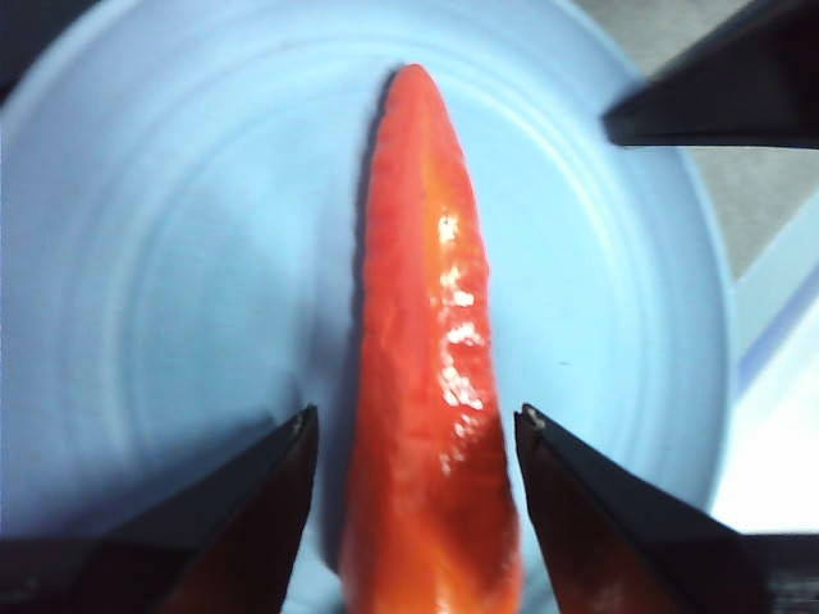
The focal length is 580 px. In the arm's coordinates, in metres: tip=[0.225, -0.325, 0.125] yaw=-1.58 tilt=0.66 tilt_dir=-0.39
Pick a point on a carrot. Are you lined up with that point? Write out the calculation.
Carrot: pixel (429, 321)
Where the gripper would land if lowered straight down: (418, 425)
Gap right in the picture ≈ -0.002 m
Gap up in the picture ≈ 0.021 m
Picture right, in the arm's axes = (cos(yaw), sin(yaw)) = (cos(-1.58), sin(-1.58)) = (-0.009, -1.000)
Picture up, in the arm's axes = (-sin(yaw), cos(yaw)) = (1.000, -0.009)
Move = gap right · picture right + gap up · picture up = -0.002 · (-0.009, -1.000) + 0.021 · (1.000, -0.009) = (0.021, 0.002) m
New position = tip + move = (0.225, -0.325) + (0.021, 0.002) = (0.246, -0.323) m
Distance to move = √(0.021² + 0.002²) = 0.021 m
Lined up (within 0.02 m)? 0.021 ≥ 0.02, so no
